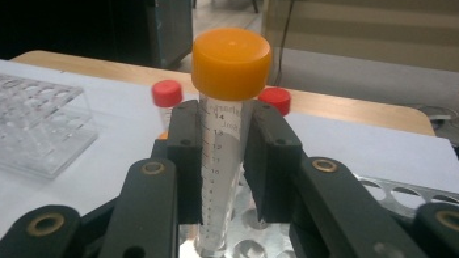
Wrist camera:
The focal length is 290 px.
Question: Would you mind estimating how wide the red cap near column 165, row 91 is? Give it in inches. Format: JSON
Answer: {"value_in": 0.8}

